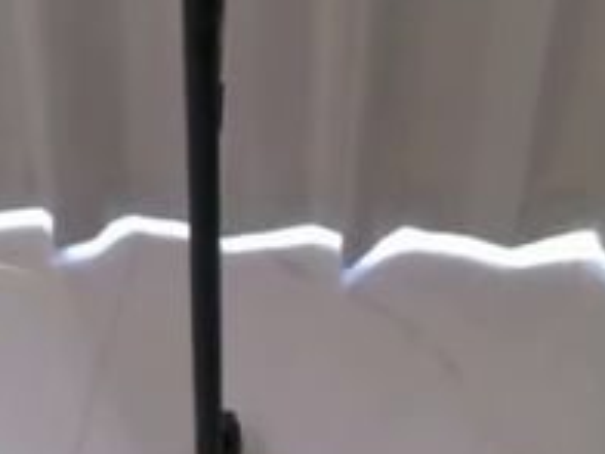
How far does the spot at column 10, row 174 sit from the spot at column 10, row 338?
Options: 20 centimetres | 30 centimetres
30 centimetres
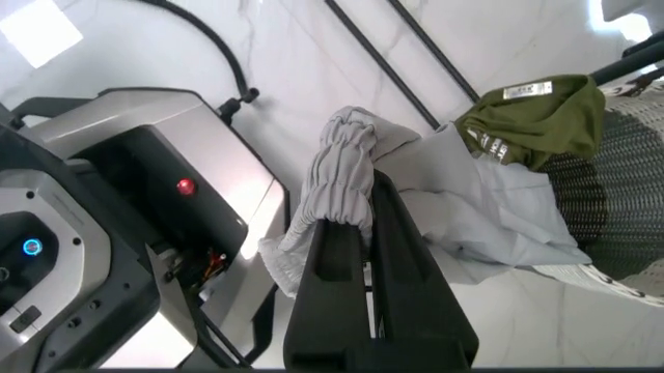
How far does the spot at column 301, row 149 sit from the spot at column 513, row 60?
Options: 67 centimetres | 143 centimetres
67 centimetres
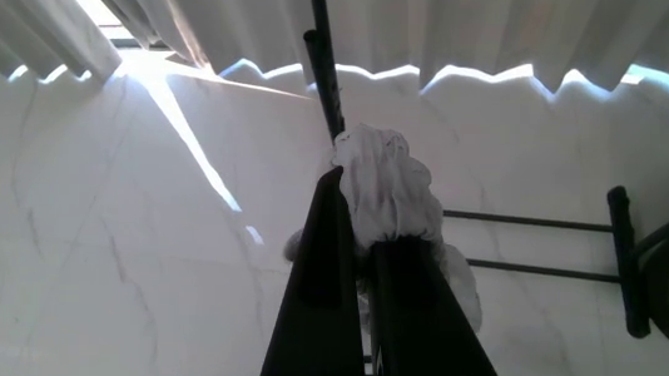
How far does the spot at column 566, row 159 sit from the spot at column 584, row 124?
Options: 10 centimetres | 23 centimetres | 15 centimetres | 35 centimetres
15 centimetres
